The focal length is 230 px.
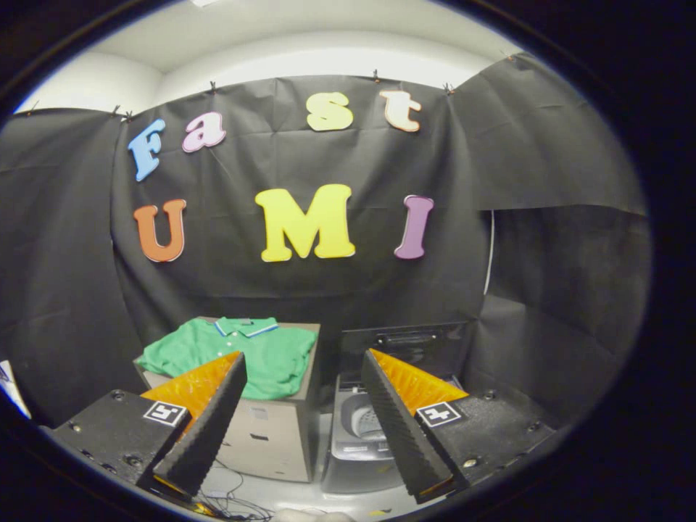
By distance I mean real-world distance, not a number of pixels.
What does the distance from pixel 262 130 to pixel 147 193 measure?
2.080 feet

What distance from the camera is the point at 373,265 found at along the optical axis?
928 millimetres

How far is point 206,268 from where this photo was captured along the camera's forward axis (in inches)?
33.12

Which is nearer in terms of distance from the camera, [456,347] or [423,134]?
[456,347]

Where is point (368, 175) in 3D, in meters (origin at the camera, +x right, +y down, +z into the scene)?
(0.089, -0.373, 0.843)

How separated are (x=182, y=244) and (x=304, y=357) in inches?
31.09

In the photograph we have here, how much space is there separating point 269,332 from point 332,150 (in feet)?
2.519

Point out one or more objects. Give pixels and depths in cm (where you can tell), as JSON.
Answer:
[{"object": "small grey top-load washing machine", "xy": [357, 446]}, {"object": "cardboard box", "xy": [266, 435], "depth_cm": 32.1}, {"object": "green polo shirt", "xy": [249, 349], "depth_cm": 40.9}]

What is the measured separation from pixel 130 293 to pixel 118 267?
168 millimetres

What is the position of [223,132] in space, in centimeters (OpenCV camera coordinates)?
(-49.1, -63.3, 73.2)

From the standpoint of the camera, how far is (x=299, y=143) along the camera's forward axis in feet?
2.610

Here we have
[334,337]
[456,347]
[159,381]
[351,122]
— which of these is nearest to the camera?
[159,381]

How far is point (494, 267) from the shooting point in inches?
34.42

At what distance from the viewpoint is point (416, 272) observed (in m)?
0.953

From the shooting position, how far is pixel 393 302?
3.192 feet

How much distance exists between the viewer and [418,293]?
3.189 ft

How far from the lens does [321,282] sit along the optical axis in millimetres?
912

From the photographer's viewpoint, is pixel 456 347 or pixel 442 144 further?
pixel 442 144
